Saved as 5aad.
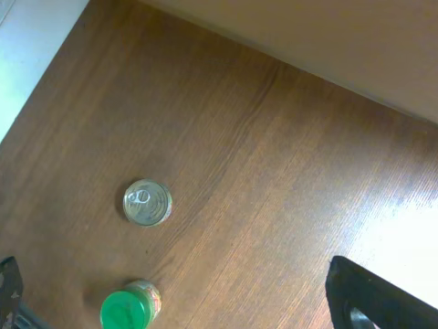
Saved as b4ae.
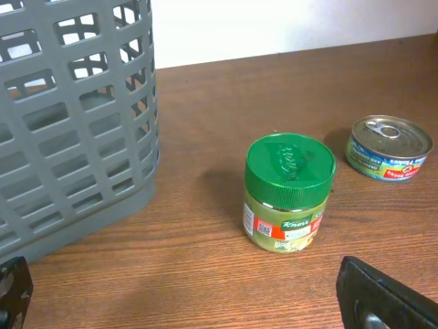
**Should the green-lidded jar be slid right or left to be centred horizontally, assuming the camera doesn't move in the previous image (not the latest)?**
right

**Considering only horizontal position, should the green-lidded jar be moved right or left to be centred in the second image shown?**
left

